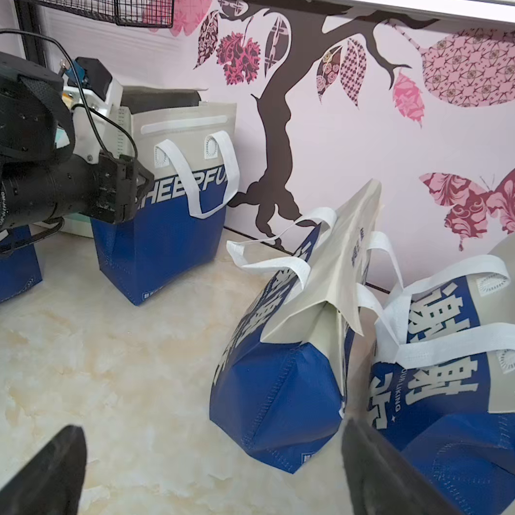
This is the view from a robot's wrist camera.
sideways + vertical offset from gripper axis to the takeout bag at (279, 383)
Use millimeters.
The gripper should go 60 mm to the right and 153 mm down.
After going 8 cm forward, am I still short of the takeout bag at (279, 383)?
Yes
